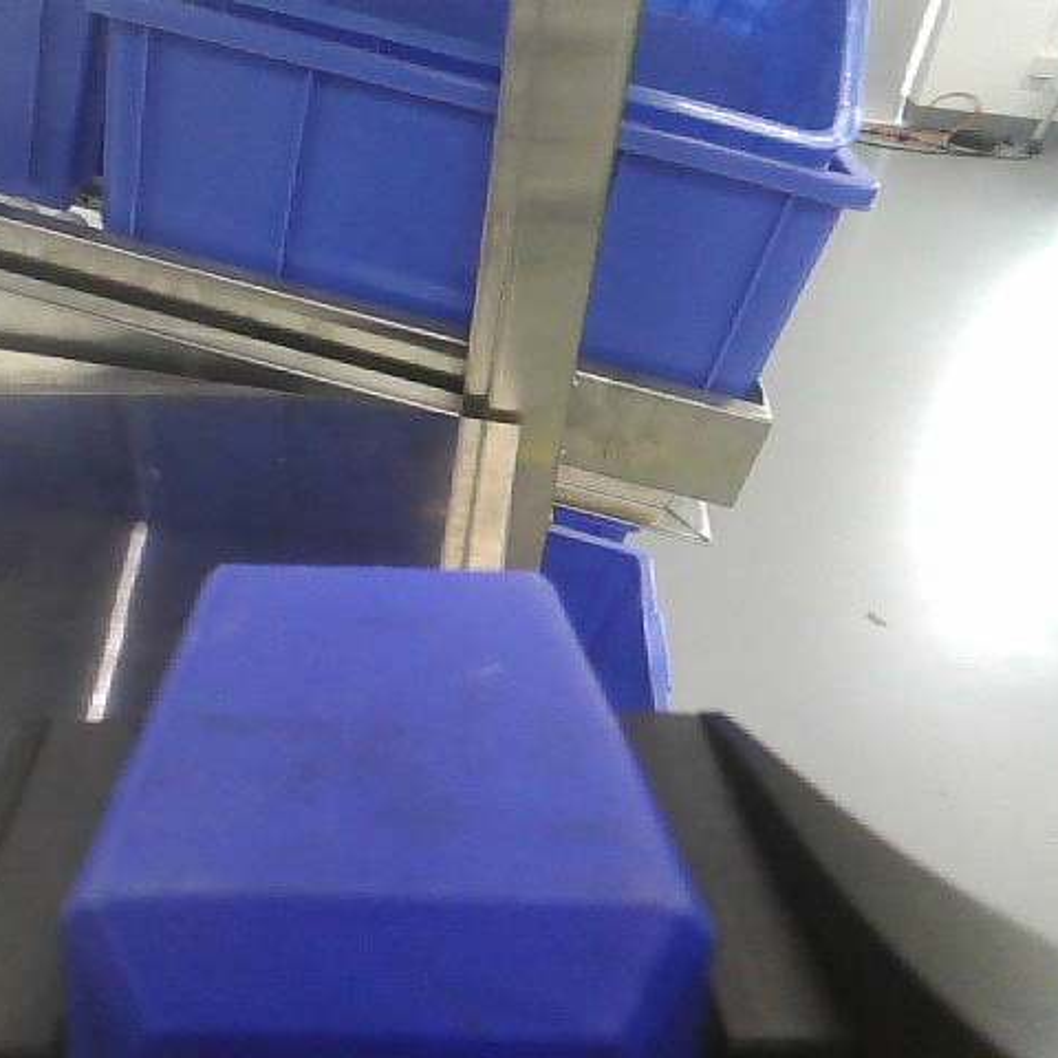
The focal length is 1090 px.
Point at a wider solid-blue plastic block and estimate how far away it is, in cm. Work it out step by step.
Location: (382, 838)
Edge pixels: (109, 812), (655, 812)
Apparent span = 655 − 109 = 546 px
True span ≈ 3.9 cm
Distance from the camera = focal length × true span / apparent span = 1090 × 3.9 / 546 = 7.8 cm
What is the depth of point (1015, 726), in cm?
151.5
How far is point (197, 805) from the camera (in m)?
0.078
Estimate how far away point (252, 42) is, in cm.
63.8
